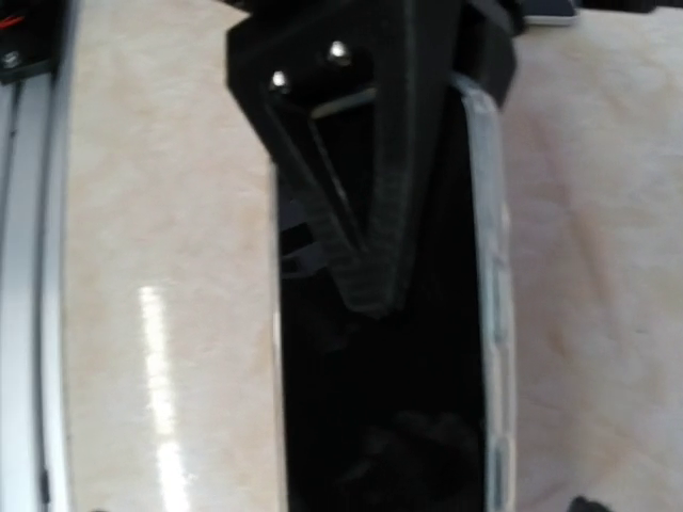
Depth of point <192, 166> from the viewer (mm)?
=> 319 millimetres
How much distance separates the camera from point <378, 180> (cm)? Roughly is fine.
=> 13 centimetres
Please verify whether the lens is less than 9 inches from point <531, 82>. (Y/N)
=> N
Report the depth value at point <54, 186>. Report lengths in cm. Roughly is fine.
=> 32 centimetres
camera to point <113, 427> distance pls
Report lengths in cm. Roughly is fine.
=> 25 centimetres
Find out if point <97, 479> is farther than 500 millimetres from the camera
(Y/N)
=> N
